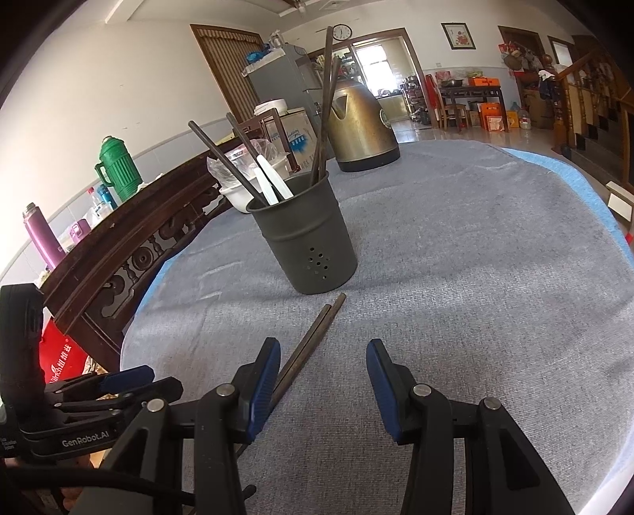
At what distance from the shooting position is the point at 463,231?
0.24 m

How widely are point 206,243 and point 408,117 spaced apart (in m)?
4.91

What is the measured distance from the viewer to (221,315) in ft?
0.89

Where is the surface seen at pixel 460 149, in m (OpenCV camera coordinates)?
(0.315, -0.293, 0.427)

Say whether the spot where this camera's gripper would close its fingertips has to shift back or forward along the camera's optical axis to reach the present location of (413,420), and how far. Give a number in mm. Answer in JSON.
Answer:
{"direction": "back", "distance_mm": 65}

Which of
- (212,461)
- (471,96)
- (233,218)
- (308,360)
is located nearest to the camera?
(212,461)

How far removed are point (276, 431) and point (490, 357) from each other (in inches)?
6.28

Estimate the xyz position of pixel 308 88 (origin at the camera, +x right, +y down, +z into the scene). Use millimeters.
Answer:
(-148, -2198, 2165)

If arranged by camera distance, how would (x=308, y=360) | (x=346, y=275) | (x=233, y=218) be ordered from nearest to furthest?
(x=308, y=360), (x=346, y=275), (x=233, y=218)

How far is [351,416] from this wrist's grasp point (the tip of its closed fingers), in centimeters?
6.0

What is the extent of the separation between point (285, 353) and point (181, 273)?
12.89 inches

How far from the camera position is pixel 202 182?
0.64 m

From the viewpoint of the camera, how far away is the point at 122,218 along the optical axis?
417 mm

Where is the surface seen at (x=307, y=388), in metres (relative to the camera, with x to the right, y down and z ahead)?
(-0.011, 0.082, 0.171)

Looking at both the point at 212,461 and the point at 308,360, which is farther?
the point at 308,360

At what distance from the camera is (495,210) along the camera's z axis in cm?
24.1

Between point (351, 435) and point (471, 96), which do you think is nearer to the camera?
point (351, 435)

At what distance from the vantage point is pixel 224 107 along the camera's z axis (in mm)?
1862

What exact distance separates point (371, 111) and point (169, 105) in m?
1.91

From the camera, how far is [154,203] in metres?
0.50

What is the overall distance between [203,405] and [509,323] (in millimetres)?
194

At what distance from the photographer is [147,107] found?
112.0 cm

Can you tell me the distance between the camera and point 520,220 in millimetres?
212

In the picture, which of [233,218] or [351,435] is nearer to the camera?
[351,435]

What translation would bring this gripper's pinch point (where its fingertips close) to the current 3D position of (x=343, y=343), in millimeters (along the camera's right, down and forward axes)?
(17, 15, 61)

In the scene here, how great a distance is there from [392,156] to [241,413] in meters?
0.56

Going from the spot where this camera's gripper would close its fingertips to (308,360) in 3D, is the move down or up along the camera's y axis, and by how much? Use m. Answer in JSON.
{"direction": "down", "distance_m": 0.030}
